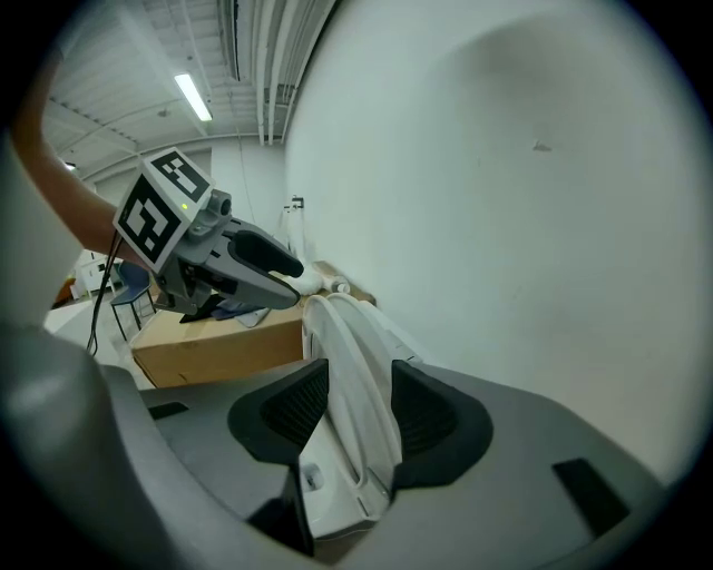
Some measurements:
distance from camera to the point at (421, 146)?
roughly 29.2 cm
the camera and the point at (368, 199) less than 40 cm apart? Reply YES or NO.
NO
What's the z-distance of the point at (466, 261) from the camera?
roughly 26.3 cm
